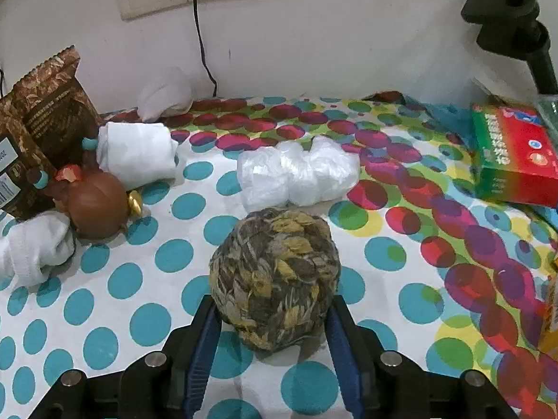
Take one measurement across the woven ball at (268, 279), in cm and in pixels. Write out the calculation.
Actual span ≈ 4.5 cm
Edge pixels: (217, 305), (335, 246)
Apparent span = √((335 - 217)² + (305 - 246)²) = 132 px
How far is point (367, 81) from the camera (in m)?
0.274
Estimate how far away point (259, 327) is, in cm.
8.9
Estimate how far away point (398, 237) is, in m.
0.160
